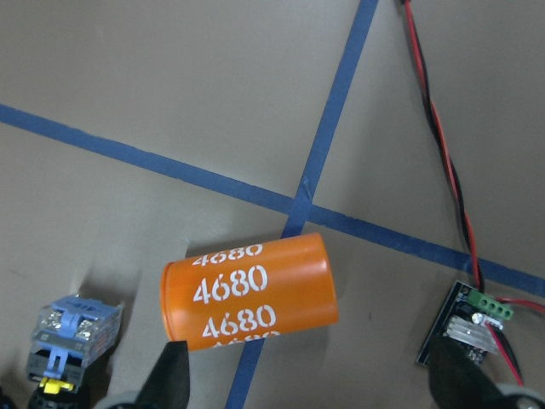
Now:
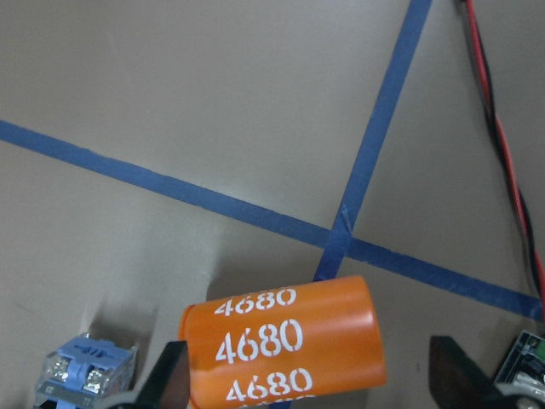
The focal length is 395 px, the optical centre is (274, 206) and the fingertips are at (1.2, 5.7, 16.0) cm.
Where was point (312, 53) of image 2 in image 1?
[277, 46]
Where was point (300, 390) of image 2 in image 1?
[265, 326]
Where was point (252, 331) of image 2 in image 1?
[224, 276]
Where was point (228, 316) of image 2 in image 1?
[204, 266]
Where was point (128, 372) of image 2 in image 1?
[114, 327]
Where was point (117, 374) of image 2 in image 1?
[105, 325]
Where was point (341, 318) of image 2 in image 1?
[300, 265]
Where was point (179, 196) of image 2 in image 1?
[161, 170]
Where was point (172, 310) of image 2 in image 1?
[154, 272]
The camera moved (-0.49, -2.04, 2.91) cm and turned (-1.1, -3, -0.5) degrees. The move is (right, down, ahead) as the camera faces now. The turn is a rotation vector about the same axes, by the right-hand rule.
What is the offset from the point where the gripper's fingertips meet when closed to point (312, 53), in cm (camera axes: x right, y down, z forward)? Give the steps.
Match in image 1: (277, 46)
Lens distortion: small
Corrected for the turn = (277, 46) rotated by (1.1, 3, 0.5) degrees = (299, 37)
Disparity in y = 37 − 53 = -16 px
Pixels from centre = 37 − 206 = -169 px
Depth = (focal length × move down − pixels from centre × move ahead) ÷ disparity = (395 × (-2.04) − (-169) × 2.91) ÷ (-16) = (-805.8 − (-491.79)) ÷ (-16) = -314.01 ÷ (-16) = 19.6 cm
Right of the camera = (x − centre x) × depth ÷ focal length = (312 − 274) × 19.6 ÷ 395 = 1.9 cm
Down from the camera = (y − centre y) × depth ÷ focal length = (53 − 206) × 19.6 ÷ 395 = -7.6 cm
Offset = (right, down, depth) − fingertips = (1.9, -7.6, 19.6) − (1.2, 5.7, 16.0) = (0.7, -13.3, 3.6) cm
Would the fingertips close on that exact spot? no
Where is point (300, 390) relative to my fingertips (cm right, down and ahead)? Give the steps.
Match in image 1: (265, 326)
Lens distortion: small
Corrected for the turn = (265, 326) rotated by (1.1, 3, 0.5) degrees = (285, 318)
Disparity in y = 318 − 390 = -72 px
Pixels from centre = 318 − 206 = 112 px
Depth = (focal length × move down − pixels from centre × move ahead) ÷ disparity = (395 × (-2.04) − 112 × 2.91) ÷ (-72) = (-805.8 − 325.92) ÷ (-72) = -1131.72 ÷ (-72) = 15.7 cm
Right of the camera = (x − centre x) × depth ÷ focal length = (300 − 274) × 15.7 ÷ 395 = 1.0 cm
Down from the camera = (y − centre y) × depth ÷ focal length = (390 − 206) × 15.7 ÷ 395 = 7.3 cm
Offset = (right, down, depth) − fingertips = (1.0, 7.3, 15.7) − (1.2, 5.7, 16.0) = (-0.2, 1.6, -0.3) cm
Would the fingertips close on that exact spot? maybe
